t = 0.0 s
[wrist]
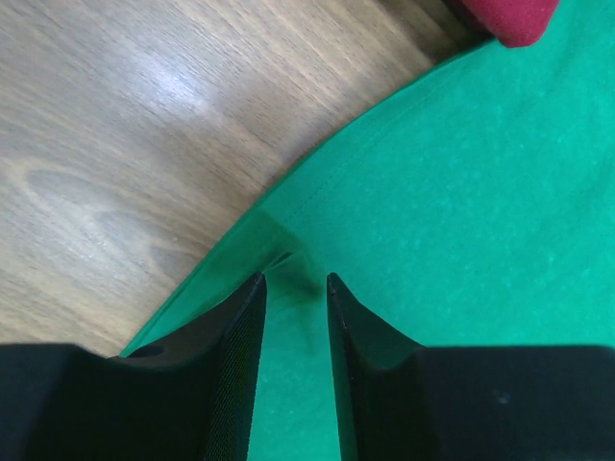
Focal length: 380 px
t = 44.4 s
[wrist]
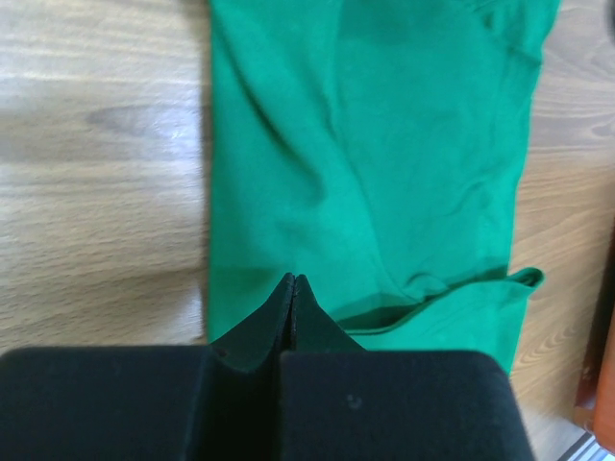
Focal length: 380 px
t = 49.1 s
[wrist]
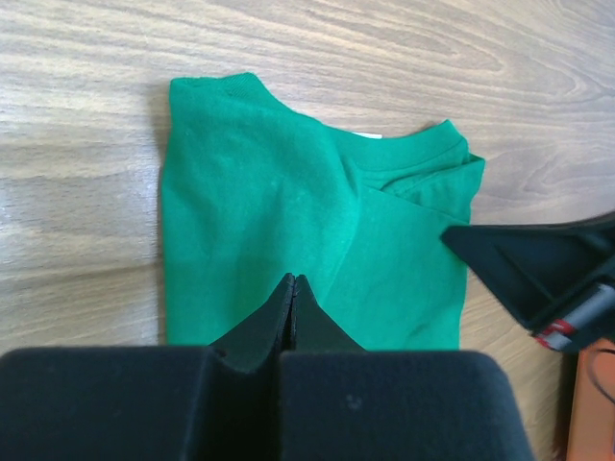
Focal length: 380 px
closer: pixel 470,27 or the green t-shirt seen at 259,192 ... green t-shirt seen at 259,192
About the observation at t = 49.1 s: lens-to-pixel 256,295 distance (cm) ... 17.4
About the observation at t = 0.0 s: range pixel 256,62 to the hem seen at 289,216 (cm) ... 6.1
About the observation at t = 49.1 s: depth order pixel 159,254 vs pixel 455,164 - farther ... pixel 455,164
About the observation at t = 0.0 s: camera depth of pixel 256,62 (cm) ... 14.2
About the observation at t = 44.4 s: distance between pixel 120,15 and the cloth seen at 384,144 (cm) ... 12.6
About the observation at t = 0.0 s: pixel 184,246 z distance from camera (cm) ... 15.4
